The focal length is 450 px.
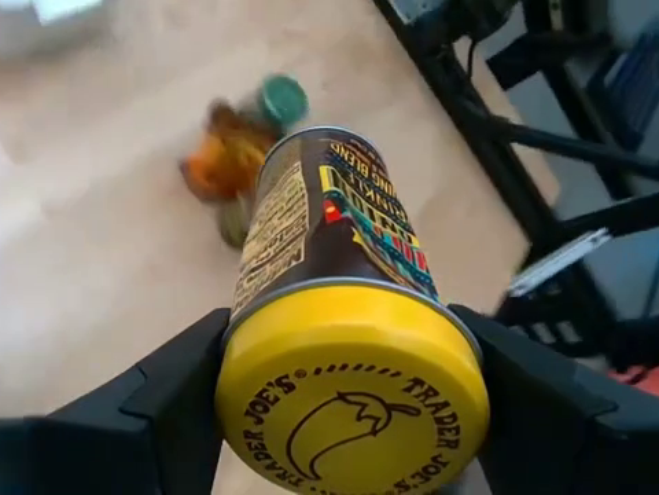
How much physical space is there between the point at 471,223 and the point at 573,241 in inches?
6.57

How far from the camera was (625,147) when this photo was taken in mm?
887

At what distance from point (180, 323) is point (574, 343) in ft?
2.33

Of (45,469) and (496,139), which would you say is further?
(496,139)

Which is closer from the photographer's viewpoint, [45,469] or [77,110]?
[45,469]

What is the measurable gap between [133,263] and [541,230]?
25.21 inches

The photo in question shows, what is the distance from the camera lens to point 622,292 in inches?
32.69

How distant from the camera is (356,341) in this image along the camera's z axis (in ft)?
0.21

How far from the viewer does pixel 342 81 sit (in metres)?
0.58

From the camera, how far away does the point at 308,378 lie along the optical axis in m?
0.07

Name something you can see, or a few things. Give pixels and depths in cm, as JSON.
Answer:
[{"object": "chilli drawing", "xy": [349, 399], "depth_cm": 7.0}]

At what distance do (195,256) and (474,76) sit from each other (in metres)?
0.59

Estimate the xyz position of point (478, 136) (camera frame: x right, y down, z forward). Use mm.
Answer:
(226, -169, 703)

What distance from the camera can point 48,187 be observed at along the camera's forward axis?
34.0cm

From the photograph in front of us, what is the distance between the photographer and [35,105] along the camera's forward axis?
0.35 metres

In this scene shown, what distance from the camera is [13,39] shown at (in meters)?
0.30

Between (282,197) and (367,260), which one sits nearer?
(367,260)

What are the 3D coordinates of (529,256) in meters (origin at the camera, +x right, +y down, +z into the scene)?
(0.318, 0.015, 0.742)
